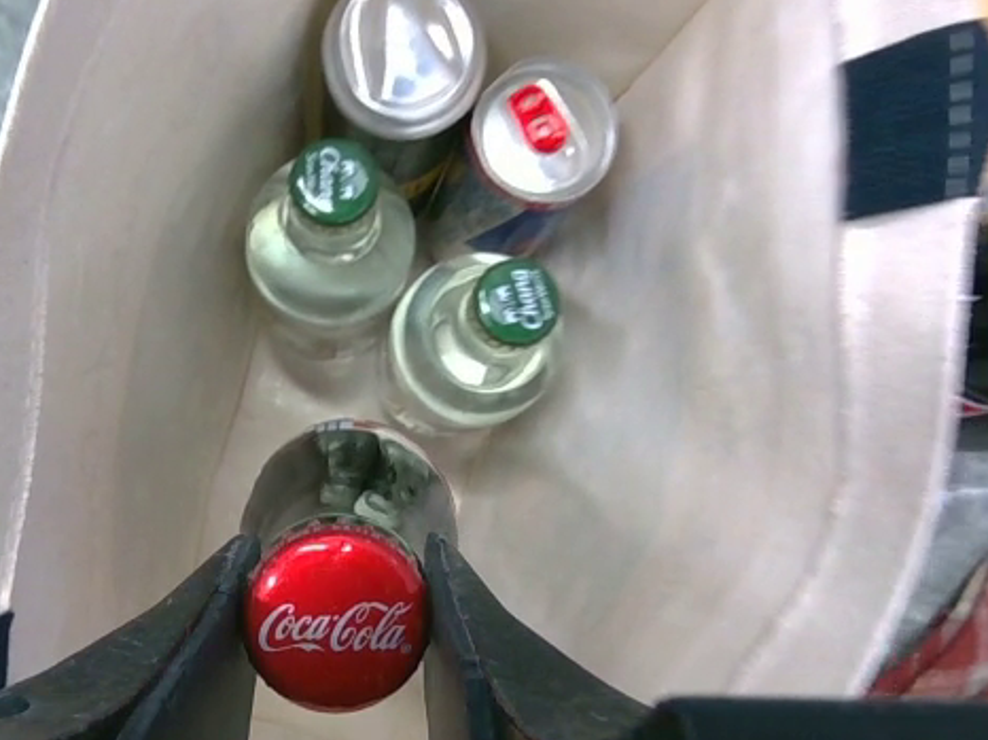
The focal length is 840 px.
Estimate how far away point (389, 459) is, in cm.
19.5
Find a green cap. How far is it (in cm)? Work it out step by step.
Location: (333, 181)
Edges: (289, 183), (378, 183)
Apparent span = 378 − 289 = 89 px
Real span ≈ 2.7 cm
Depth = focal length × real span ÷ apparent span = 840 × 2.7 ÷ 89 = 25.5 cm
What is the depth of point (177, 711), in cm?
7.4
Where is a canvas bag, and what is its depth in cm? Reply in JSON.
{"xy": [704, 516], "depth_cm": 24.7}
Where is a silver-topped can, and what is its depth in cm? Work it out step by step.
Location: (403, 45)
Edges: (322, 41), (467, 113)
Apparent span = √((467 − 322)² + (113 − 41)²) = 162 px
Real span ≈ 5.3 cm
Depth = focal length × real span ÷ apparent span = 840 × 5.3 ÷ 162 = 27.5 cm
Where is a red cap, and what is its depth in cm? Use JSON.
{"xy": [350, 615], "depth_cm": 10.4}
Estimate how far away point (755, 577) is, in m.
0.21
